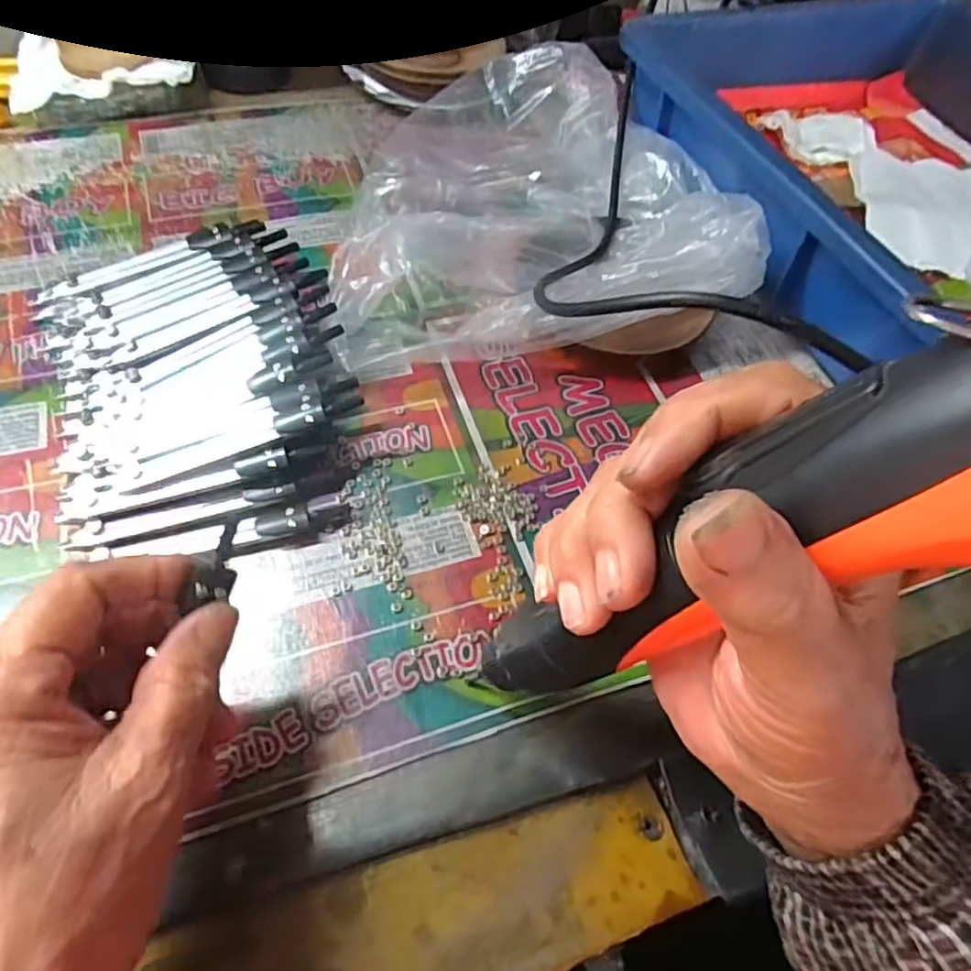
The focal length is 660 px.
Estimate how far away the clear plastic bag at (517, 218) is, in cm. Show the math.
Opposite edges: (331, 259), (768, 259)
Actual size ≈ 26.7 cm
Apparent size = 768 − 331 = 437 px
Depth = focal length × actual size / apparent size = 660 × 26.7 / 437 = 40.3 cm
